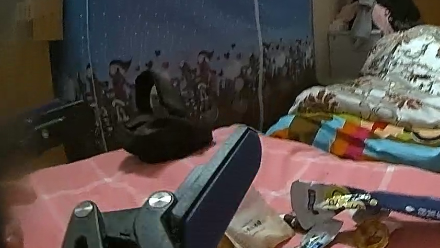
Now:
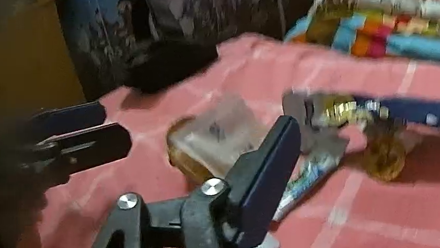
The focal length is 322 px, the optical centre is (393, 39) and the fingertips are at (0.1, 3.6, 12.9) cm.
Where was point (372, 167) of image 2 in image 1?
[361, 243]
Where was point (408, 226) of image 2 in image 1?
out of view
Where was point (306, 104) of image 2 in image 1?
[309, 192]
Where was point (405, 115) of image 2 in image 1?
[389, 204]
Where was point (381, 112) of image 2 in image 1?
[371, 201]
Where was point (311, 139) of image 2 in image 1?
[311, 220]
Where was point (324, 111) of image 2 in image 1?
[325, 199]
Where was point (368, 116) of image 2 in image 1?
[360, 204]
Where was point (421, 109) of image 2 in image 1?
[401, 200]
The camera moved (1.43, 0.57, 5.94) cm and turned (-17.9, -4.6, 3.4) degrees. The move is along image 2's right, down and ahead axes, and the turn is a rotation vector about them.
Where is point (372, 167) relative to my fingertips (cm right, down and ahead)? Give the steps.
Match in image 1: (361, 243)
Lens distortion: too large to triangulate
Depth by eye ≈ 18.1 cm
Right of the camera ≈ -1.3 cm
Down from the camera ≈ 7.6 cm
From the fingertips = (right, down, depth) − fingertips = (-1.3, 7.6, 18.1) − (0.1, 3.6, 12.9) = (-1.4, 4.0, 5.2) cm
Between the fingers? no
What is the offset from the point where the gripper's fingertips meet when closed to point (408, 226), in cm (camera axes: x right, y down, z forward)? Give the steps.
Match in image 1: out of view, so can't triangulate
Depth by eye ≈ 14.3 cm
Right of the camera ≈ 0.8 cm
Down from the camera ≈ 9.5 cm
From the fingertips = (right, down, depth) − fingertips = (0.8, 9.5, 14.3) − (0.1, 3.6, 12.9) = (0.7, 5.9, 1.4) cm
Between the fingers? no
